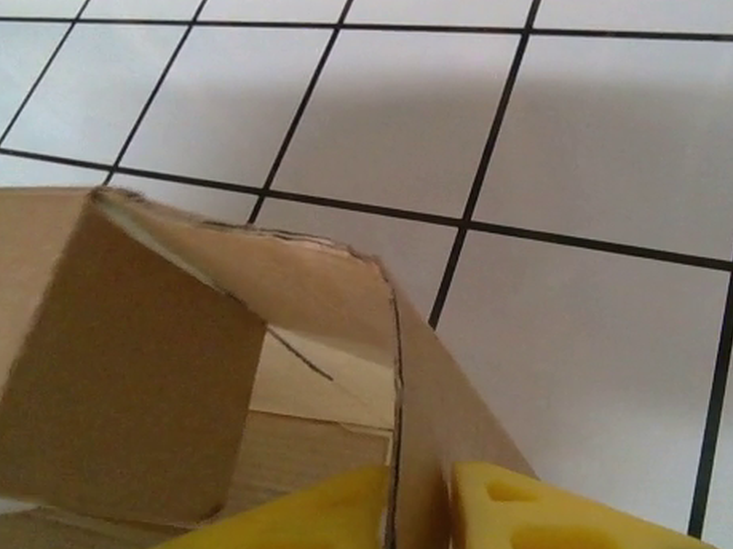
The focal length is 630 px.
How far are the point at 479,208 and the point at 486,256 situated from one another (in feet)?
0.071

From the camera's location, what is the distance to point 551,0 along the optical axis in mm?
282

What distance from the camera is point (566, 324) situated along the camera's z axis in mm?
221

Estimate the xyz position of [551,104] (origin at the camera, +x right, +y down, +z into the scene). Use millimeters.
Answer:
(78, -72, 260)

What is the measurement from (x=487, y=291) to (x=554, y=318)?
0.027 meters

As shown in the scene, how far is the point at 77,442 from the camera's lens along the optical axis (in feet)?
0.361

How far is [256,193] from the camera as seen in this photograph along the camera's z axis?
0.979ft

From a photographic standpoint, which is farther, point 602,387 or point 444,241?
point 444,241

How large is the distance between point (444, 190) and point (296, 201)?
0.069 metres

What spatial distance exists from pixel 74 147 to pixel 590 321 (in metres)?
0.295

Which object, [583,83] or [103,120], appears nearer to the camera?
[583,83]

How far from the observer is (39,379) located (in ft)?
0.334

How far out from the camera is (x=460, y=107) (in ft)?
0.905

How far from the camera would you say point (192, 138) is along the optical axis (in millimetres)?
330

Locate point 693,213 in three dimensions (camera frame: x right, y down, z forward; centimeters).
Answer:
(11.8, -2.2, 21.9)

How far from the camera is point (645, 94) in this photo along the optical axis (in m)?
0.245

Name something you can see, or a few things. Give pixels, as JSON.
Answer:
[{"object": "upright box wall", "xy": [120, 369]}]

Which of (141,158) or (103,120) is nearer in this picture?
(141,158)
